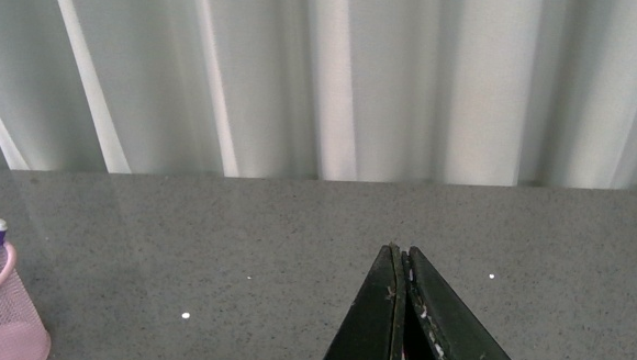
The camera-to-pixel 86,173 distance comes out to 60.7cm.
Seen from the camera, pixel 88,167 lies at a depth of 63.5cm.
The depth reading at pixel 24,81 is 56.0cm.
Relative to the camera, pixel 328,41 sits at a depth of 46.6cm.
